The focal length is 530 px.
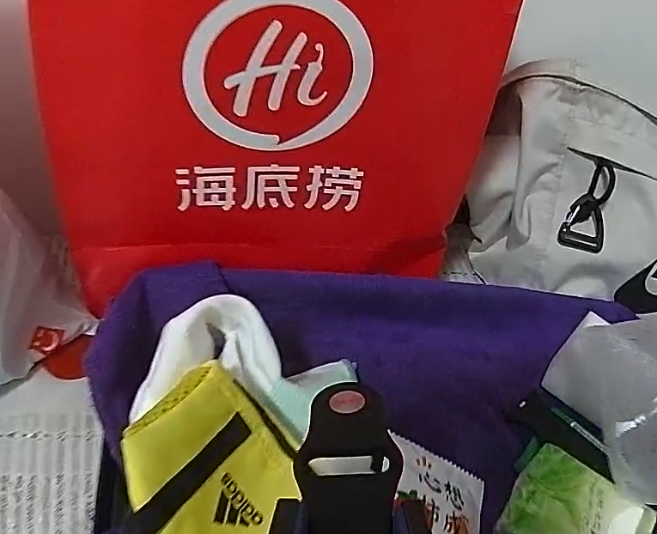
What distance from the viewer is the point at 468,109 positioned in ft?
0.85

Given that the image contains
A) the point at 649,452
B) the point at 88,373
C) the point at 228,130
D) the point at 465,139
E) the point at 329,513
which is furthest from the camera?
the point at 465,139

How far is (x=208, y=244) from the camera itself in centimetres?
29.0

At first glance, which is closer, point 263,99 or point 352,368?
point 263,99

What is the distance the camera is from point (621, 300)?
13.36 inches

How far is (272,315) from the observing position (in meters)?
0.30

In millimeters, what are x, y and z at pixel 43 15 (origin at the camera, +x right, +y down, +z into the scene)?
(-122, -117, 189)

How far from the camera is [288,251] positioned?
11.86 inches

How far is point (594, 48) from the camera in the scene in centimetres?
40.0

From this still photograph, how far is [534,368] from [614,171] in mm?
146

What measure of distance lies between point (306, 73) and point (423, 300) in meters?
0.15

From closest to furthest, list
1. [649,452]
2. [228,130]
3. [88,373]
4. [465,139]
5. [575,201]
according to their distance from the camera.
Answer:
1. [649,452]
2. [88,373]
3. [228,130]
4. [465,139]
5. [575,201]

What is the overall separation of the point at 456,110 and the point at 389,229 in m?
0.08

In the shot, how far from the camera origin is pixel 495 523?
0.763ft

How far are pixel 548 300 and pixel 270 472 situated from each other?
0.22 metres

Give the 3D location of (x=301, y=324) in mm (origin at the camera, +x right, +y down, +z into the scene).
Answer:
(-15, 34, 305)

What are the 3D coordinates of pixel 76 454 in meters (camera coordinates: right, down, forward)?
(-0.131, 0.090, 0.235)

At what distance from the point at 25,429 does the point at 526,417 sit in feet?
0.92

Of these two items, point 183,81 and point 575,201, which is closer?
point 183,81

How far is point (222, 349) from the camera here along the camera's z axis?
0.729 feet

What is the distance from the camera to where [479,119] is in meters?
0.26

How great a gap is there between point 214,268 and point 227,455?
0.13 metres
